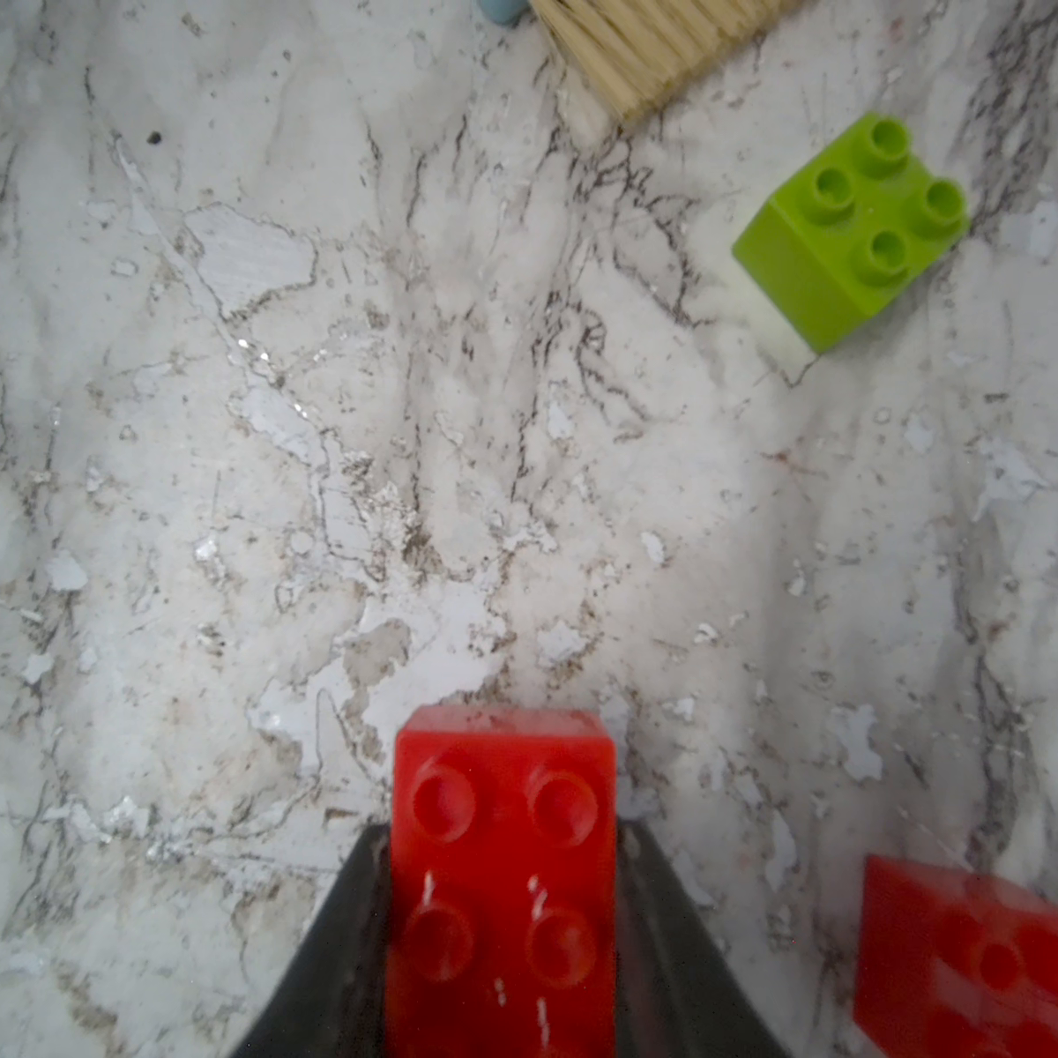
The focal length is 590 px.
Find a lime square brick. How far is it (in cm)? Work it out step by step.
Location: (863, 218)
Endpoints: (799, 172), (905, 287)
Size in pixels = √((905 − 799)² + (287 − 172)²) = 156 px
Physical size ≈ 3.1 cm
Depth = focal length × physical size ÷ size in pixels = 590 × 3.1 ÷ 156 = 11.7 cm
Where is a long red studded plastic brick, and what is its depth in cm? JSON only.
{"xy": [498, 972], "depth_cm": 7.7}
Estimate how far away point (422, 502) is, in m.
0.13
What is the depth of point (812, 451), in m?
0.14
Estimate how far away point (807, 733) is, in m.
0.13
